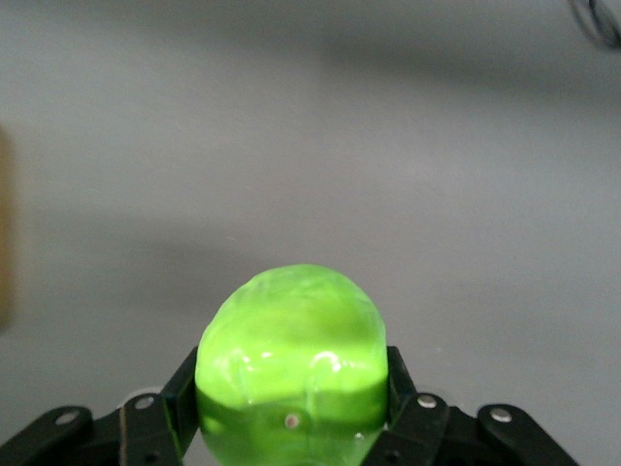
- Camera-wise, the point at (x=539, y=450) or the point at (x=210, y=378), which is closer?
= point at (x=539, y=450)
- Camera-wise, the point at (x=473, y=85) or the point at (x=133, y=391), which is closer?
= point at (x=473, y=85)
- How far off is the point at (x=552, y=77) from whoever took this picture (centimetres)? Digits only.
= 40.5
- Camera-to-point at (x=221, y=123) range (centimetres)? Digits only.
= 41.5
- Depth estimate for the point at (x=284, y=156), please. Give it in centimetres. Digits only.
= 42.2
